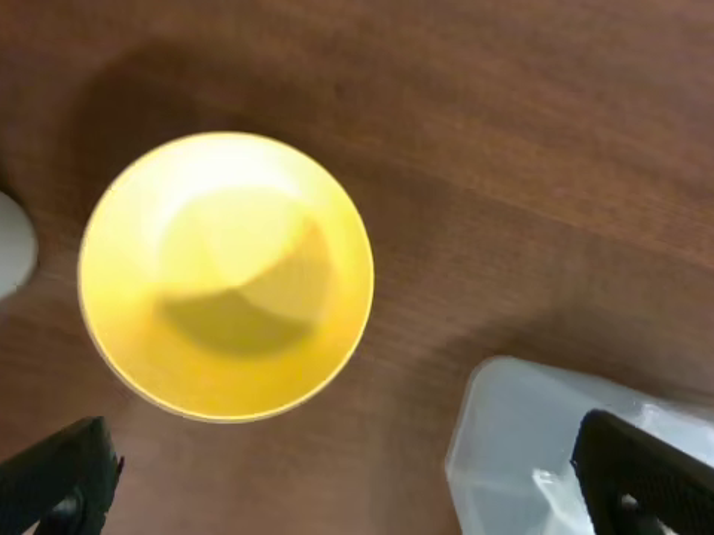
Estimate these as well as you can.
### I need the width of the yellow bowl. Use a full sentence.
The yellow bowl has a width of 12.1cm.

